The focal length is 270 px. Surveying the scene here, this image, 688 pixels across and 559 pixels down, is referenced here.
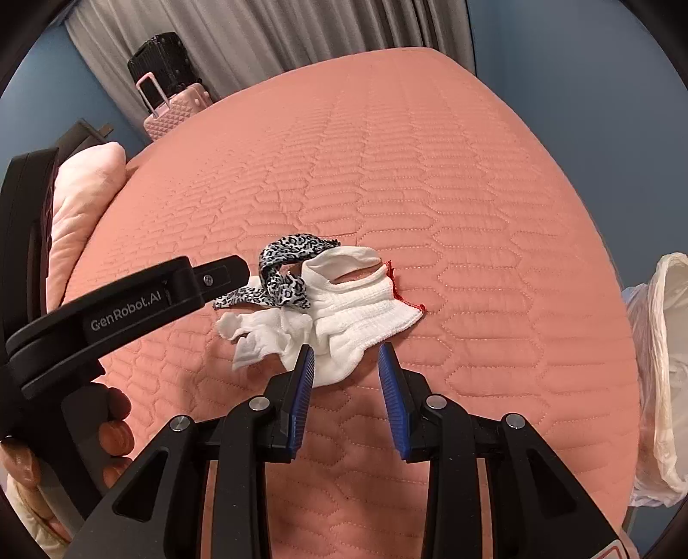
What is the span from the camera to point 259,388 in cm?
17.0

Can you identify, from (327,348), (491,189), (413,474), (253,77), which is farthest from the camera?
(253,77)

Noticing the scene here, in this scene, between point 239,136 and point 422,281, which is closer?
point 422,281

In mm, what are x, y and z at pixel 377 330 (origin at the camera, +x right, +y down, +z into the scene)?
(19, 25, 158)

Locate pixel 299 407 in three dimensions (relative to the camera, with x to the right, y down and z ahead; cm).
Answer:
(-1.6, 4.1, 8.5)

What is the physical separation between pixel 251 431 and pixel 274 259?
13.3 centimetres

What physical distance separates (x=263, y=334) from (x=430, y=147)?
0.834 ft

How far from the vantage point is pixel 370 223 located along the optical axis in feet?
0.715

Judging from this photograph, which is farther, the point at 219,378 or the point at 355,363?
the point at 219,378

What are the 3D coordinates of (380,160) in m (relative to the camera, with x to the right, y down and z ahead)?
(0.038, -0.139, 0.264)

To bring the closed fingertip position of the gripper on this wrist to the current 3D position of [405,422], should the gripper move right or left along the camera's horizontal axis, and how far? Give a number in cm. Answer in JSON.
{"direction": "right", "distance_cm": 1.7}

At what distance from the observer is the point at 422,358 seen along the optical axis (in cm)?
15.2

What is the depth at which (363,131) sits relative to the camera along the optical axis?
12.31 inches

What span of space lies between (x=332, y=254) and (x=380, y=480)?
0.148 metres

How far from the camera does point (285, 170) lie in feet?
1.008

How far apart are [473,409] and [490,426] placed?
0.066m

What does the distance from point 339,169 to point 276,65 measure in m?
1.331

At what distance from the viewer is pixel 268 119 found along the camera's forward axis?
1.483ft

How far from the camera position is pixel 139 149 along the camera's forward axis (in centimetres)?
140.3

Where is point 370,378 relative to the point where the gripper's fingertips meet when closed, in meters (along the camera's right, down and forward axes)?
(0.014, 0.018, 0.025)

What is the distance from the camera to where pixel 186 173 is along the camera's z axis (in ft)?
1.473

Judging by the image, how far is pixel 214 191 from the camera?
13.63 inches

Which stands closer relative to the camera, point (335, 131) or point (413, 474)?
point (413, 474)

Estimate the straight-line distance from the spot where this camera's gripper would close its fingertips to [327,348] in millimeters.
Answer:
38

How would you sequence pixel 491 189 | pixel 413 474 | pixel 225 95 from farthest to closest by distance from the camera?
pixel 225 95, pixel 491 189, pixel 413 474

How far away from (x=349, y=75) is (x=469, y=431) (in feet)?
2.387

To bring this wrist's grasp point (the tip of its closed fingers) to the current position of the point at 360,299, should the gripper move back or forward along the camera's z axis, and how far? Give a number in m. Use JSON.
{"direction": "forward", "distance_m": 0.039}
